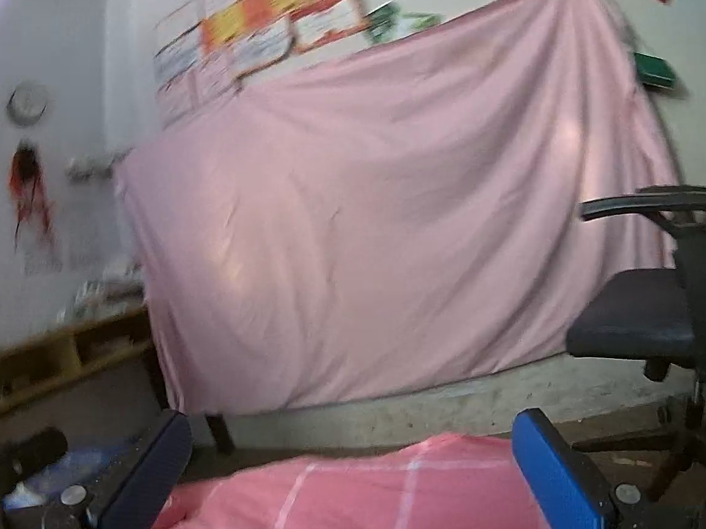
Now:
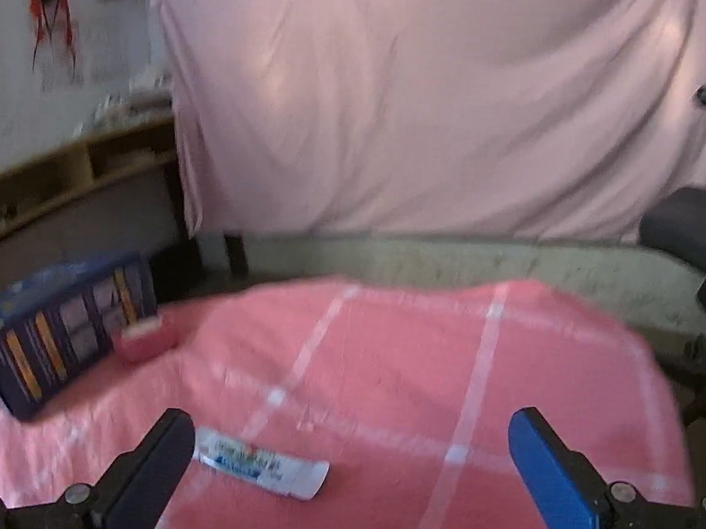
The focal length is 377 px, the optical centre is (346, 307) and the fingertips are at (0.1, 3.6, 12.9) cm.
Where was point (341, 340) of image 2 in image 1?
[306, 502]
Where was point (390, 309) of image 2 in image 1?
[340, 475]
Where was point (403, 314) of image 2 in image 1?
[349, 477]
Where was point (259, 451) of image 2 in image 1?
out of view
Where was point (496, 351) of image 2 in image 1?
[416, 492]
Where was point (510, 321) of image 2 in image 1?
[427, 468]
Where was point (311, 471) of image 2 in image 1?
out of view
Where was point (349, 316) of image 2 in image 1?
[311, 485]
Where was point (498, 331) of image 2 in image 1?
[417, 478]
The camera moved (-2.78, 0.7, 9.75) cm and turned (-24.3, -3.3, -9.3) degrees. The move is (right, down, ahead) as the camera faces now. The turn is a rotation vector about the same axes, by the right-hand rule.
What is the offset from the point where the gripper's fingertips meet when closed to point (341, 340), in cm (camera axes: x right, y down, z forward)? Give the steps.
In image 1: (306, 502)
Lens distortion: too large to triangulate
Estimated depth ≈ 23.0 cm
Right of the camera = (x − centre x) × depth ÷ focal length = (341 − 346) × 23.0 ÷ 377 = -0.3 cm
Down from the camera = (y − centre y) × depth ÷ focal length = (340 − 307) × 23.0 ÷ 377 = 2.0 cm
Offset = (right, down, depth) − fingertips = (-0.3, 2.0, 23.0) − (0.1, 3.6, 12.9) = (-0.4, -1.6, 10.1) cm
Between the fingers? no
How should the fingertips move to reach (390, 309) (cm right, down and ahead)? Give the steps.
In image 1: (340, 475)
Lens distortion: too large to triangulate
Estimated depth ≈ 24.3 cm
Right of the camera = (x − centre x) × depth ÷ focal length = (390 − 346) × 24.3 ÷ 377 = 2.8 cm
Down from the camera = (y − centre y) × depth ÷ focal length = (309 − 307) × 24.3 ÷ 377 = 0.1 cm
Offset = (right, down, depth) − fingertips = (2.8, 0.1, 24.3) − (0.1, 3.6, 12.9) = (2.7, -3.5, 11.4) cm
Between the fingers? no
